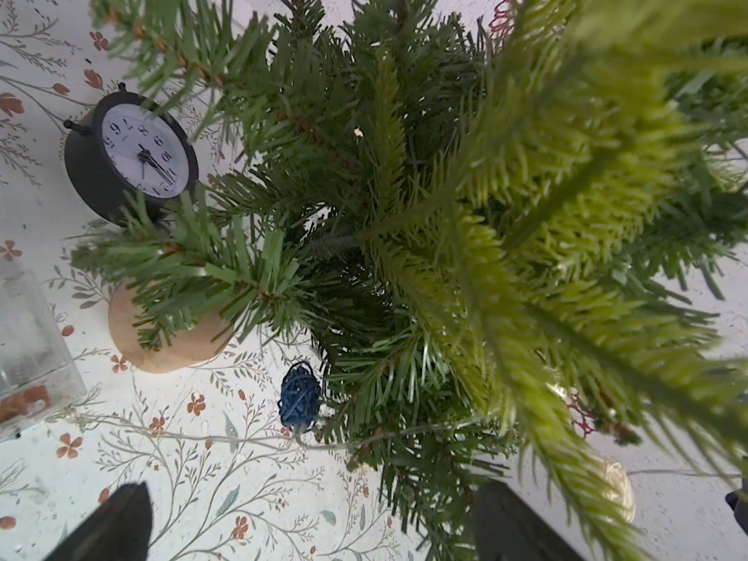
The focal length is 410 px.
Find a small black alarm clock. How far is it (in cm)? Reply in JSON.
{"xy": [126, 148], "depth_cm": 28.3}
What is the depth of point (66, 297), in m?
0.261
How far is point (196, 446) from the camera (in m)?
0.304
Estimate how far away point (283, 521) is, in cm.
34.9
